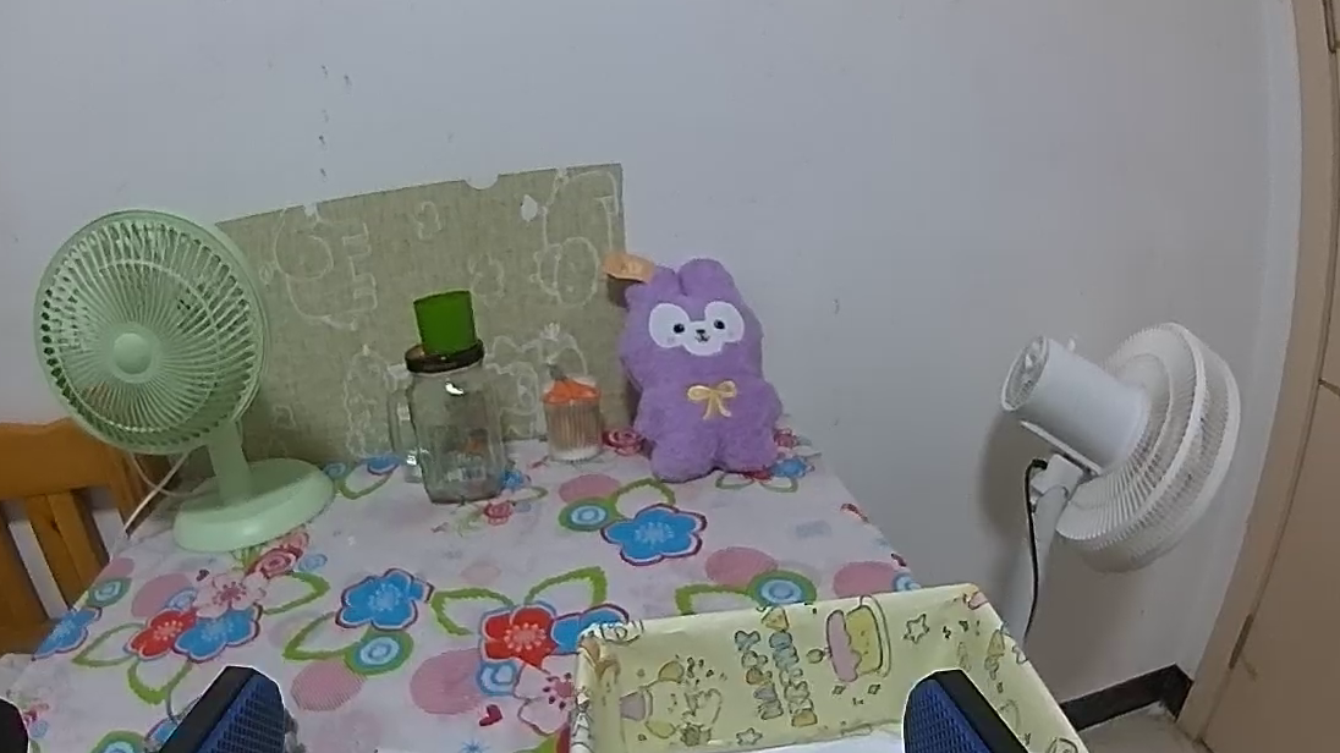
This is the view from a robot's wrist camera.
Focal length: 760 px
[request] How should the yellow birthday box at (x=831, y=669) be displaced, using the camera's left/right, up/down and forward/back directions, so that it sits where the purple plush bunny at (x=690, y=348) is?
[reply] Left 26 mm / up 201 mm / forward 338 mm.
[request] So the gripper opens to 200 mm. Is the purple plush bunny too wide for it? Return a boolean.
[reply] False
